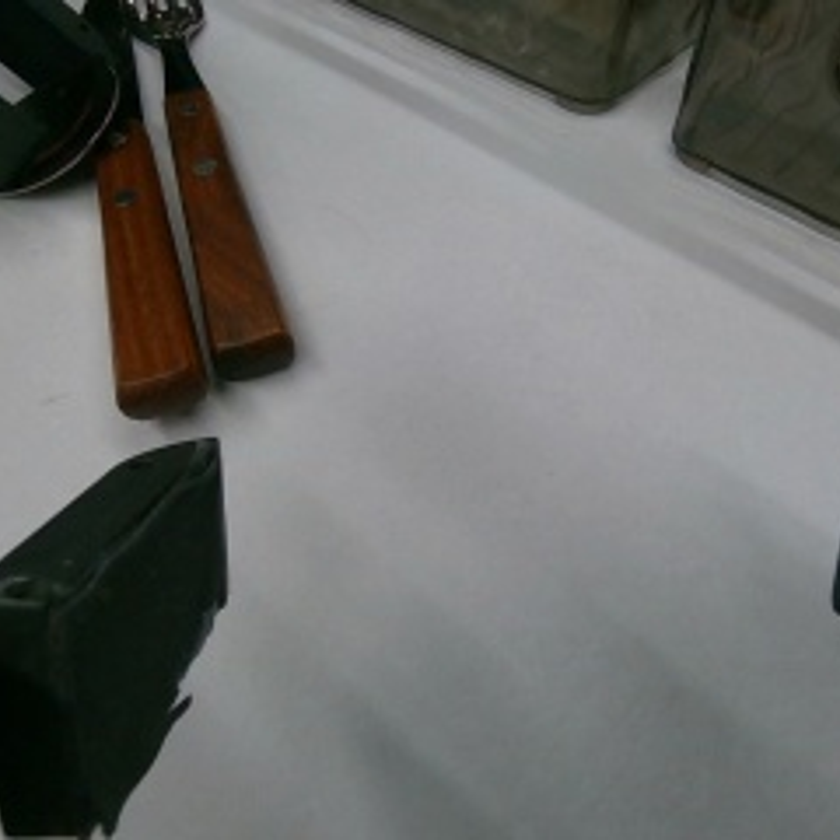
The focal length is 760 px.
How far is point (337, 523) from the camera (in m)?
0.136
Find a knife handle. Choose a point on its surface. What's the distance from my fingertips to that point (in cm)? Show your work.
Where the fingertips would meet: pixel (514, 464), depth ≈ 11.2 cm
Knife handle: pixel (152, 337), depth ≈ 15.0 cm
Forward = object depth − fingertip depth = 15.0 − 11.2 = 3.8 cm
Right of the fingertips ≈ -6.8 cm
Down from the fingertips ≈ -2.3 cm
Distance = √(forward² + right² + down²) = √(3.8² + (-6.8)² + (-2.3)²) = 8.1 cm
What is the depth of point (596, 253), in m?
0.178
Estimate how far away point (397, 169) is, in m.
0.197
